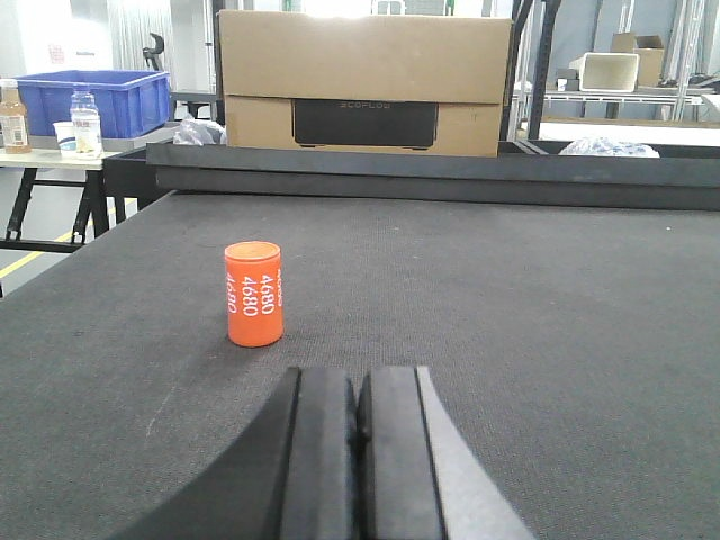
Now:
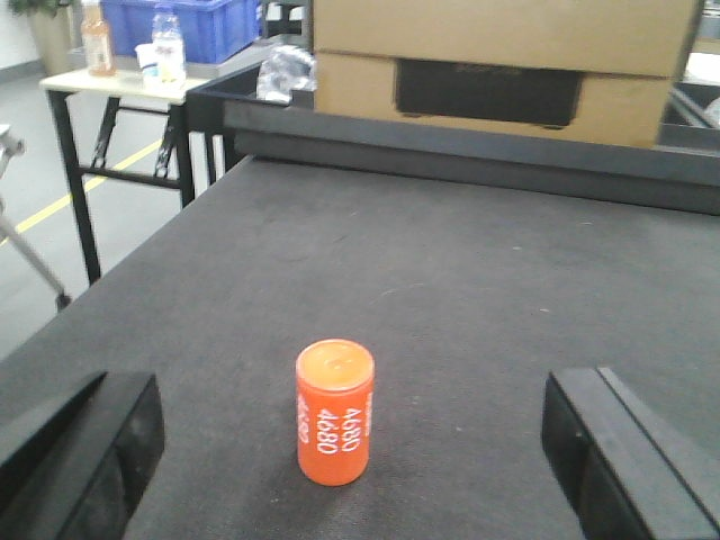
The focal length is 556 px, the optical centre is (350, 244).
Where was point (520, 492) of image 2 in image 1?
[394, 340]
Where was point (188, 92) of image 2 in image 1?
[105, 159]
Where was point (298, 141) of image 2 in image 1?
[213, 172]
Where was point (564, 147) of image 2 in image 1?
[426, 160]
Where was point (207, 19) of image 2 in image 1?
[122, 98]
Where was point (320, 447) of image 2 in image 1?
[245, 311]
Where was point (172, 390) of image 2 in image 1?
[122, 316]
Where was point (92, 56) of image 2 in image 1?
[9, 135]
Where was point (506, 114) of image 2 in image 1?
[381, 139]
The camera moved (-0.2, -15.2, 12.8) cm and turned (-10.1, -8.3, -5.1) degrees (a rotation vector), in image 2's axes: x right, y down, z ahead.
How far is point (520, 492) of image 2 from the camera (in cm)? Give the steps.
In image 1: (394, 340)
Lens distortion: small
Without the rotation = (394, 340) rotated by (10.1, 8.3, 5.1) degrees = (471, 249)
Parallax in y = 249 - 492 = -243 px
Pixels from centre = 249 - 244 = 5 px
Depth = (focal length · move down - pixels from centre · move ahead) / parallax = (556 · (-15.2) - 5 · 12.8) / (-243) = (-8451.2 - 64) / (-243) = -8515.2 / (-243) = 35.0 cm
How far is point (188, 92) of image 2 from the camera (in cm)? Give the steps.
In image 1: (105, 159)
Lens distortion: small
Without the rotation = (105, 159) rotated by (10.1, 8.3, 5.1) degrees = (200, 44)
Parallax in y = 44 - 92 = -48 px
Pixels from centre = 44 - 244 = -200 px
Depth = (focal length · move down - pixels from centre · move ahead) / parallax = (556 · (-15.2) - (-200) · 12.8) / (-48) = (-8451.2 - (-2560)) / (-48) = -5891.2 / (-48) = 122.7 cm
